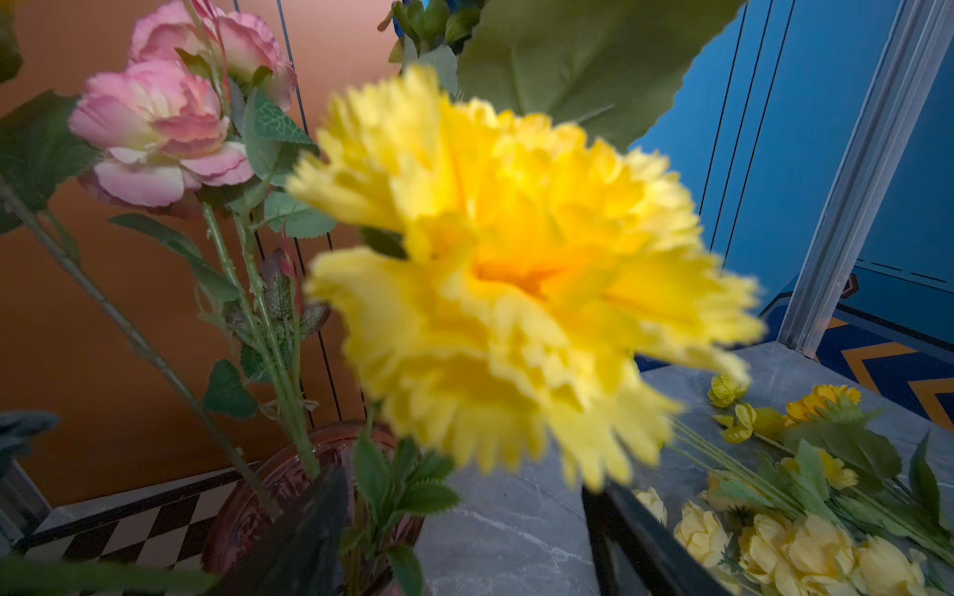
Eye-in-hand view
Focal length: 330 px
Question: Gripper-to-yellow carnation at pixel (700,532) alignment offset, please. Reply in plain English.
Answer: That's 21 cm to the right and 23 cm down.

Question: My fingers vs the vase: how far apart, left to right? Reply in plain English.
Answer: 11 cm to the left.

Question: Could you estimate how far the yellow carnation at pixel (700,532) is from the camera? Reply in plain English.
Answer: That's 30 cm.

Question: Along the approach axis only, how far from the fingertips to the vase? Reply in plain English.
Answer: 3 cm.

